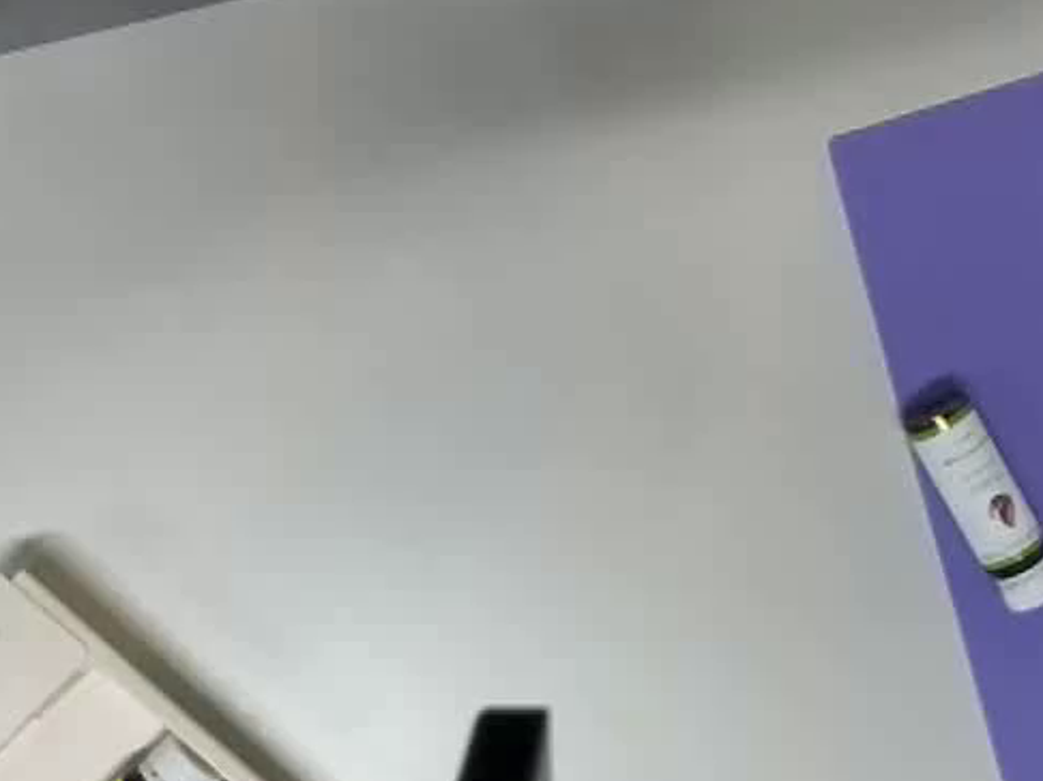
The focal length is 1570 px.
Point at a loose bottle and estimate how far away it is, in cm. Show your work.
Pixel: (983, 494)
Edges: (922, 391), (1040, 605)
Size in the image = √((1040 − 922)² + (605 − 391)²) = 244 px
Real size ≈ 8.6 cm
Depth = focal length × real size ÷ size in the image = 1570 × 8.6 ÷ 244 = 55.3 cm
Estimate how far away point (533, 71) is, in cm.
49.6
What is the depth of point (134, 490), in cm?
48.4
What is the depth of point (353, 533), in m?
0.50
